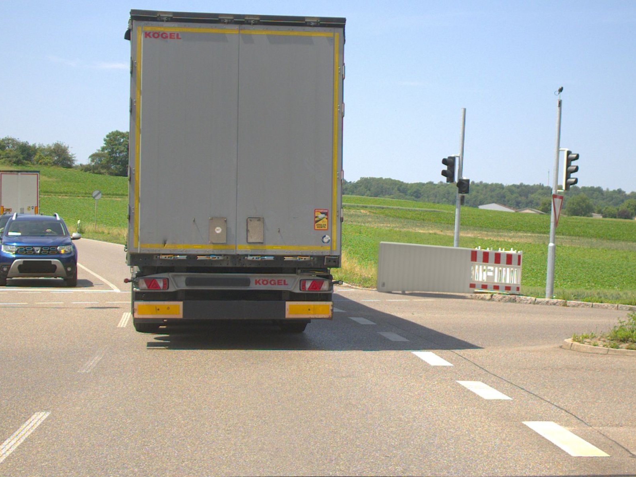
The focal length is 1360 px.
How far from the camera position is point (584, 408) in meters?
11.7

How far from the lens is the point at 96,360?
1535 centimetres

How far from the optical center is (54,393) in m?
12.3

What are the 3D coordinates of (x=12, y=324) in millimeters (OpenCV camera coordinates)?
(-4603, 1277, 20517)

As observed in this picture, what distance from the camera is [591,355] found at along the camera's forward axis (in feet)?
54.3

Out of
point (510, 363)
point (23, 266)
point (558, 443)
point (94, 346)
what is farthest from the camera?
point (23, 266)

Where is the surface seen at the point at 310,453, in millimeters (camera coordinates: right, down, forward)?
(-50, 1434, 9136)

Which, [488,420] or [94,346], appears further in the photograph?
[94,346]

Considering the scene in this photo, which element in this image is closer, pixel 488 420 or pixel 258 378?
pixel 488 420

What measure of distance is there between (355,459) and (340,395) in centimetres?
349

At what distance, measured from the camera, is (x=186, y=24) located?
51.1 ft

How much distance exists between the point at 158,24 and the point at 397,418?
21.1 feet

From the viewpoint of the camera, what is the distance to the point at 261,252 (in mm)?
15629

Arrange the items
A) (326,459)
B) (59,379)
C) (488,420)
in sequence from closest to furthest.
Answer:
(326,459), (488,420), (59,379)

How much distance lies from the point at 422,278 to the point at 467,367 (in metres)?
16.5

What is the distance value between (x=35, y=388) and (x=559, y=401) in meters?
4.78

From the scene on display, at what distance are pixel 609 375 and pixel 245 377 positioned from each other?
393 cm

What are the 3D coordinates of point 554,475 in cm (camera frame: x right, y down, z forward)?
(146, 145, 840)

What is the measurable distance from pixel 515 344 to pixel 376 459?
9085 millimetres

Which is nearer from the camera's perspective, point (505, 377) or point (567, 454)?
point (567, 454)

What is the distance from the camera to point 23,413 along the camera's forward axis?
36.0ft

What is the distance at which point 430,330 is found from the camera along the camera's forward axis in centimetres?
2044

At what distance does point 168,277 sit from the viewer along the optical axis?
17861mm
